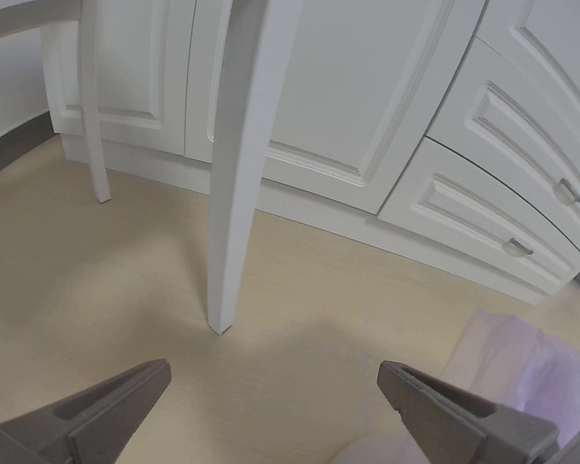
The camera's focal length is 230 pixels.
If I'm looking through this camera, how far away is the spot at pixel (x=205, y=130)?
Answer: about 38.7 cm
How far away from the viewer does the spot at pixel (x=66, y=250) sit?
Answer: about 28.9 cm
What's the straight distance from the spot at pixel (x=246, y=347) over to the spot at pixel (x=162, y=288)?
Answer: about 15.3 cm
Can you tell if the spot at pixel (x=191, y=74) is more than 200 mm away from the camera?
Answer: yep
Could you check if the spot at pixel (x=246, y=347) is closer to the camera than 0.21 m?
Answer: nope
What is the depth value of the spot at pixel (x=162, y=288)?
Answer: about 30.5 cm
